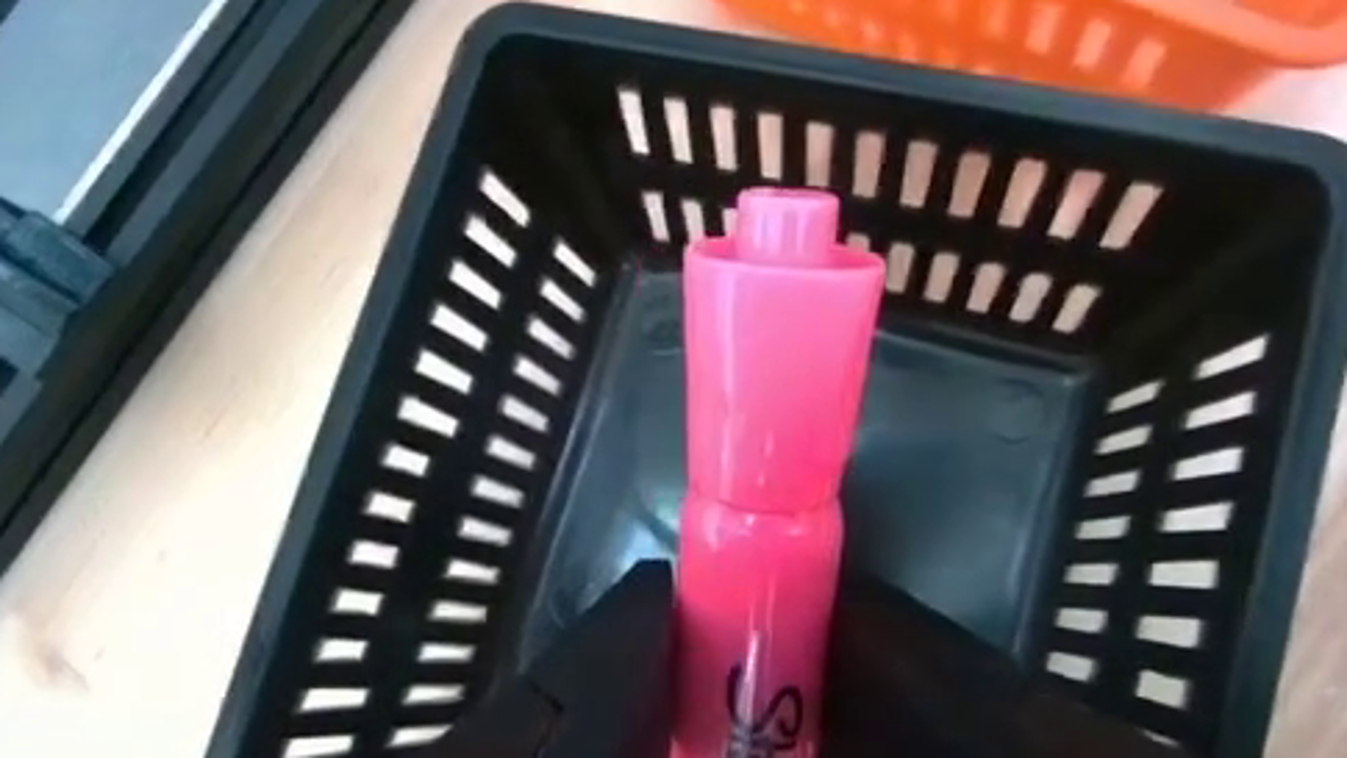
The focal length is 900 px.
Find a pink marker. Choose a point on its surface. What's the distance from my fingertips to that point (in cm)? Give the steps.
Where the fingertips would meet: at (753, 607), depth ~ 11.0 cm
Pink marker: at (762, 470), depth ~ 8.3 cm
Ahead = object depth - fingertip depth = 8.3 - 11.0 = -2.7 cm
Right of the fingertips ~ -0.2 cm
Down from the fingertips ~ -1.7 cm
Distance = sqrt(ahead**2 + right**2 + down**2) = sqrt((-2.7)**2 + (-0.2)**2 + (-1.7)**2) = 3.2 cm
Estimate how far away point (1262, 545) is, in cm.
9.4
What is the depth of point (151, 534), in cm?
17.8
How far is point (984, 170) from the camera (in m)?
0.127
